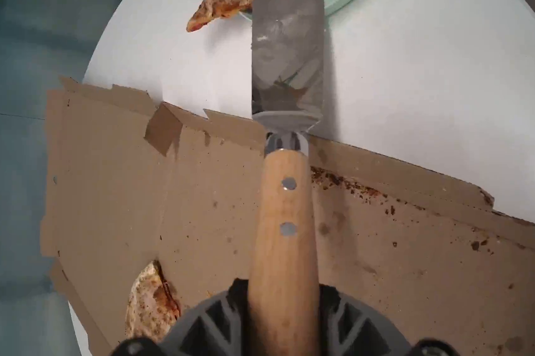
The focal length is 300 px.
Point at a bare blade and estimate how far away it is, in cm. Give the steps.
Pixel: (286, 18)
Edge pixels: (252, 61), (323, 62)
Size in pixels = √((323 - 252)² + (62 - 61)²) = 71 px
True size ≈ 5.1 cm
Distance from the camera = focal length · true size / size in pixels = 300 · 5.1 / 71 = 21.5 cm
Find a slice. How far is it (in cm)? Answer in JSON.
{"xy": [152, 308], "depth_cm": 37.6}
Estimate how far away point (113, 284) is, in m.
0.483
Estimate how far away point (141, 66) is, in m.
0.428
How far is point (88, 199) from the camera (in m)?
0.538
